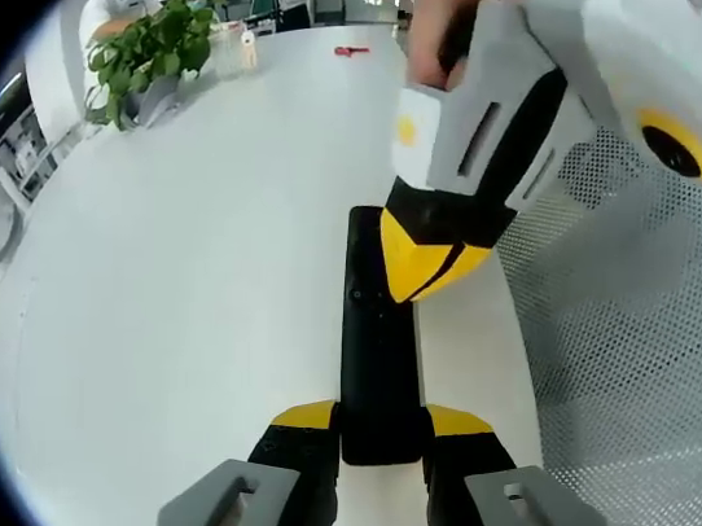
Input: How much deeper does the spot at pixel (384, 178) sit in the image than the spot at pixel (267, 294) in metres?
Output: ~0.058 meters
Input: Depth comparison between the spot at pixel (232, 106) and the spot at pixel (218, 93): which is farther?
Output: the spot at pixel (218, 93)
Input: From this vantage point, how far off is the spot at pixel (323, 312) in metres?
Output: ~0.157 meters
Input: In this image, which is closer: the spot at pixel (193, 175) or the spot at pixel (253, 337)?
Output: the spot at pixel (253, 337)
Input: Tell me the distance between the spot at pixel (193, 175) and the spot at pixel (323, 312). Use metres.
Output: ~0.216 meters
